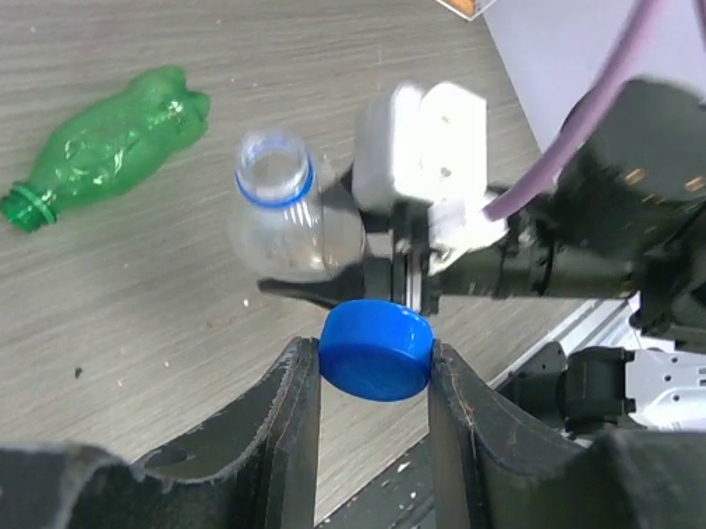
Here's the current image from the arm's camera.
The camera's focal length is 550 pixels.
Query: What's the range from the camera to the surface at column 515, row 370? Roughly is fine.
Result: Approximately 25 inches
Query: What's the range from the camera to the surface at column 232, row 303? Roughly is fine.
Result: Approximately 18 inches
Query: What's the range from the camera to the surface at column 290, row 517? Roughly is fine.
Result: Approximately 3 inches
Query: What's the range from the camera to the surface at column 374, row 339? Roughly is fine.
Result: Approximately 5 inches
